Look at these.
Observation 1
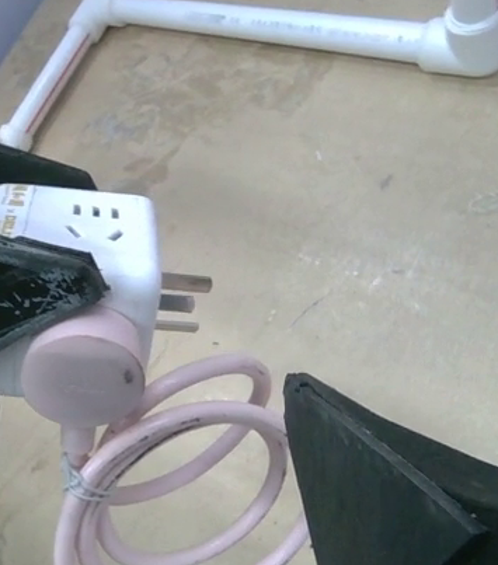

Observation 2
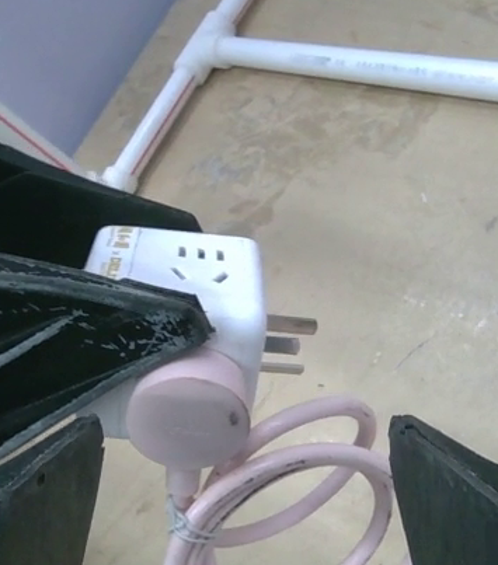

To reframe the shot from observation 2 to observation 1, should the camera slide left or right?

right

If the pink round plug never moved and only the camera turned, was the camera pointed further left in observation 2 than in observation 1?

yes

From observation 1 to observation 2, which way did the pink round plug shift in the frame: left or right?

right

